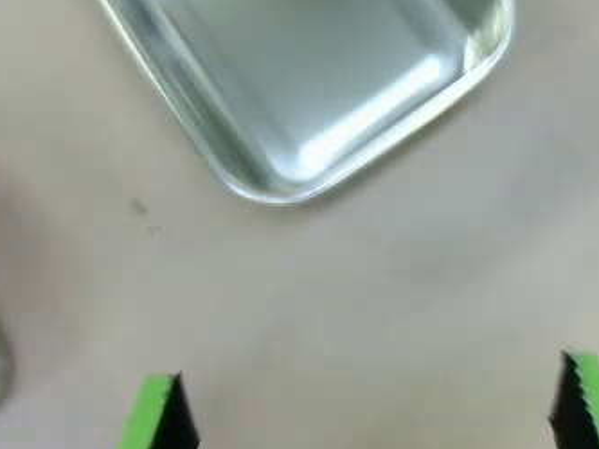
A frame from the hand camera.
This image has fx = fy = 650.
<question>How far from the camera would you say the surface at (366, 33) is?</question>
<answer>283 mm.</answer>
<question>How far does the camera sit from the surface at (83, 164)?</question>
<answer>299 mm.</answer>
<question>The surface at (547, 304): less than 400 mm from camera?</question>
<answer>Yes.</answer>
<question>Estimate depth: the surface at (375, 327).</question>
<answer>272 mm.</answer>
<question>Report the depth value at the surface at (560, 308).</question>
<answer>260 mm.</answer>
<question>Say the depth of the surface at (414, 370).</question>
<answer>268 mm.</answer>
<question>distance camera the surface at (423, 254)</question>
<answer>271 mm.</answer>
